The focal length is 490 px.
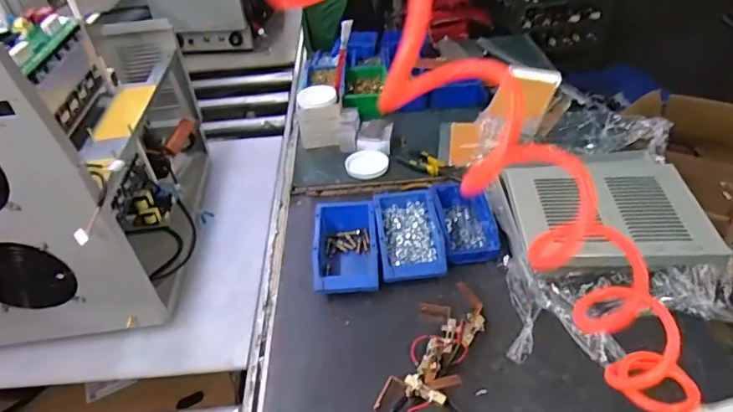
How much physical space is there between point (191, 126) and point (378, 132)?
0.444m

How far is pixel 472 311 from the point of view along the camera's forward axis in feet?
2.574

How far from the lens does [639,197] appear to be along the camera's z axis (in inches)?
34.92

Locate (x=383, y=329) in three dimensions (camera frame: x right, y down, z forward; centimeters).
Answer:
(2.9, 20.6, 81.2)

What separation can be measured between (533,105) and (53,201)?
0.986m

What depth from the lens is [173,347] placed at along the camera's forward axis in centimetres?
81.7

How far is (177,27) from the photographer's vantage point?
162.3 centimetres

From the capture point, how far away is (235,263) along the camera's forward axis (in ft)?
3.078

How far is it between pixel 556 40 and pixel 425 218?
207.6cm

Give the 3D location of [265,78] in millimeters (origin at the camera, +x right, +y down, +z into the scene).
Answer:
(-373, -472, 1797)

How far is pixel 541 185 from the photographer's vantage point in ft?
2.967

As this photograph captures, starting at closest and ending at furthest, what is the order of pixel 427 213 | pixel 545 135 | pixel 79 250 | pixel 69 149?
pixel 69 149 < pixel 79 250 < pixel 427 213 < pixel 545 135

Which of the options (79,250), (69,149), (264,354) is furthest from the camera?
(264,354)

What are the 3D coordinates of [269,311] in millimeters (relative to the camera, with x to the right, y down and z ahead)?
(-171, 186, 858)

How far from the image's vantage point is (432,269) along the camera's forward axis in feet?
2.785

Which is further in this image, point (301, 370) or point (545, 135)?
point (545, 135)

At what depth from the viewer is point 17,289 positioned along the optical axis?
2.350ft

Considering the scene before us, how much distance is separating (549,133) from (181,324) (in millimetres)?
869

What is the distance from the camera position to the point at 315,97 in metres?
1.187

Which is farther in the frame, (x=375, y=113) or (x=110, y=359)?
(x=375, y=113)

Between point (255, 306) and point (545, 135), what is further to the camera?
point (545, 135)

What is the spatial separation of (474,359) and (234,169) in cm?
71.2

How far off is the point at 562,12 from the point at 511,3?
0.266m
